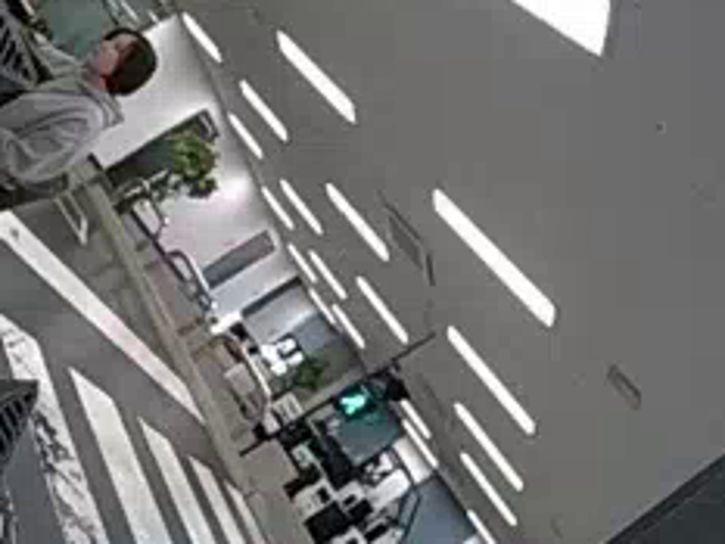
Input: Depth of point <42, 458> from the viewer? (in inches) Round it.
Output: 105 inches
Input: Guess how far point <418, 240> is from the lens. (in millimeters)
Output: 6165 millimeters
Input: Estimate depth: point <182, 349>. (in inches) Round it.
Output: 284 inches
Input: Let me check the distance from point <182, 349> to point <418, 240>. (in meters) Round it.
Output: 2.89 meters
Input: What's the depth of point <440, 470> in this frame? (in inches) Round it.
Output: 363 inches
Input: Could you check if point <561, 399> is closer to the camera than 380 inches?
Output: yes
